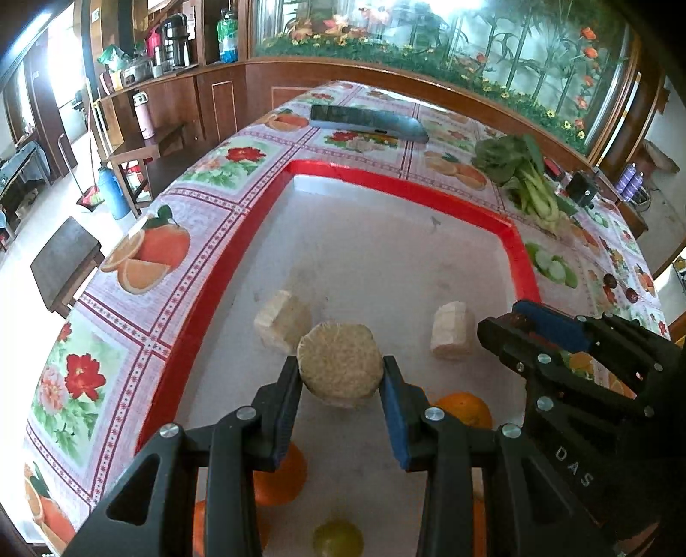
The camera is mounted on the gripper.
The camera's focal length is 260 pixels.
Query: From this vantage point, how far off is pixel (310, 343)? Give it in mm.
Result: 103 mm
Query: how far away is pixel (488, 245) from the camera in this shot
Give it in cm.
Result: 20.4 cm
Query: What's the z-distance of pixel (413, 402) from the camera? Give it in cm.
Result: 8.2 cm
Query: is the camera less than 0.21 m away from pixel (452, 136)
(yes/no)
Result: no
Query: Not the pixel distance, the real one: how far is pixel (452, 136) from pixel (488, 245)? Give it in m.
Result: 0.257 m
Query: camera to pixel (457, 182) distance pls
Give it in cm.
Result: 26.1 cm
